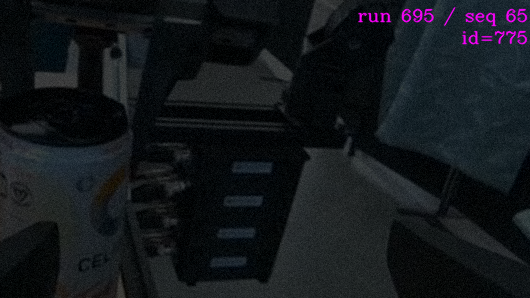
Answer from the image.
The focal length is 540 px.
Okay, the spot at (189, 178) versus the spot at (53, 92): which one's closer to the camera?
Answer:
spot at (53, 92)
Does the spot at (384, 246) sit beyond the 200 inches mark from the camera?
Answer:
No
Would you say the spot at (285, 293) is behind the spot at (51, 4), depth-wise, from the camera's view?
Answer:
Yes
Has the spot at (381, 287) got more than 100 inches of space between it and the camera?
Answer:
No
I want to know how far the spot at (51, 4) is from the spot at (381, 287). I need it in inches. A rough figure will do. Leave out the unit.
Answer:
69
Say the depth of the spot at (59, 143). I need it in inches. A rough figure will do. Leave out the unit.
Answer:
8
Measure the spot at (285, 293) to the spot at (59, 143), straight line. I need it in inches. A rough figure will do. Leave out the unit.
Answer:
62
